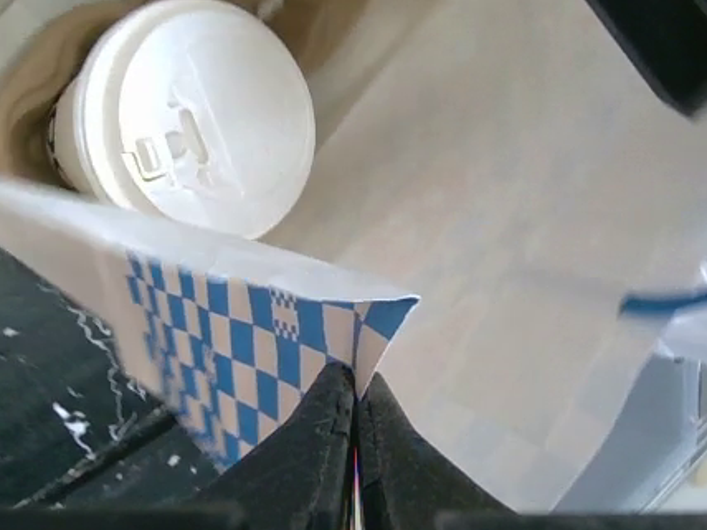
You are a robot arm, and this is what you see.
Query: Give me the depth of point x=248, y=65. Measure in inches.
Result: 10.0 inches
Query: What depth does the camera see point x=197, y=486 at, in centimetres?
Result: 48.5 centimetres
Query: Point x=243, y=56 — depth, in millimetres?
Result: 252 millimetres
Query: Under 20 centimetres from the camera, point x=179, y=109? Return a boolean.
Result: False
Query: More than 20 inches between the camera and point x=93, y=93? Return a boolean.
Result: False
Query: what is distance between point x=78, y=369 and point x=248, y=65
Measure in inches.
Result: 9.2 inches
